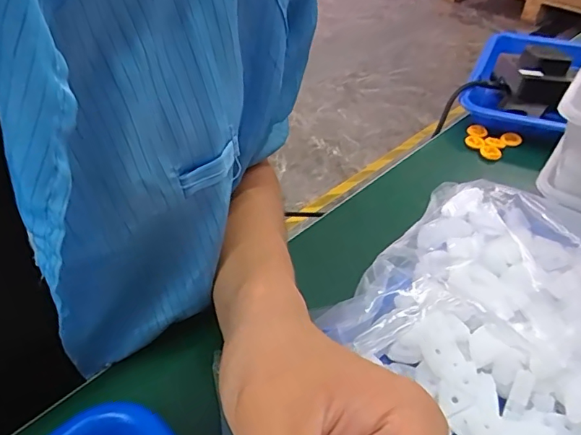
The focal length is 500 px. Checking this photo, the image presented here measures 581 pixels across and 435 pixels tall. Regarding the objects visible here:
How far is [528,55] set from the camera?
534mm

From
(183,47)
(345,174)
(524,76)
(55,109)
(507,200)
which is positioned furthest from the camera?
(345,174)

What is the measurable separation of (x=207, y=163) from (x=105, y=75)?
64 millimetres

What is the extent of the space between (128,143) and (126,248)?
0.182ft

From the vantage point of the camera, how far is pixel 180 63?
216mm

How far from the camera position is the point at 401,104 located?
1892 mm

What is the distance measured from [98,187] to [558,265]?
282mm

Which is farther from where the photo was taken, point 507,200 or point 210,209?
point 507,200

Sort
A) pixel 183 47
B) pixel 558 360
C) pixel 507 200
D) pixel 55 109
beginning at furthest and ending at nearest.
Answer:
pixel 507 200 → pixel 558 360 → pixel 183 47 → pixel 55 109

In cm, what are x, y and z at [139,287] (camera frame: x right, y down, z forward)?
(-8.0, 3.7, 26.1)

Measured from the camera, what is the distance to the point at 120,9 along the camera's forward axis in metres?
0.191

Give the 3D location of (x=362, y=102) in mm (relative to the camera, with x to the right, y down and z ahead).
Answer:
(280, -450, 1927)

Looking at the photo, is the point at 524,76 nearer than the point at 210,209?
No

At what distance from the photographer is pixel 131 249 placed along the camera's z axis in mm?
242

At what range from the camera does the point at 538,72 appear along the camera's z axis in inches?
20.41

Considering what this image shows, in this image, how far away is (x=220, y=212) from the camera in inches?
10.32

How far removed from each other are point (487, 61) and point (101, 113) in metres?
0.514

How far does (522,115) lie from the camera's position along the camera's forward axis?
19.06 inches

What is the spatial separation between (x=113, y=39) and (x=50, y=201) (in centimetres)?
6.8

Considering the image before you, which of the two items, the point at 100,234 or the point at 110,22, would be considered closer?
the point at 110,22

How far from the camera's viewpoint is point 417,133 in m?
1.738

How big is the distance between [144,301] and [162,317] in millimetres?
22

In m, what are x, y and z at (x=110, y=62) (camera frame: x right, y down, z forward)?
(-0.071, -0.062, 0.196)
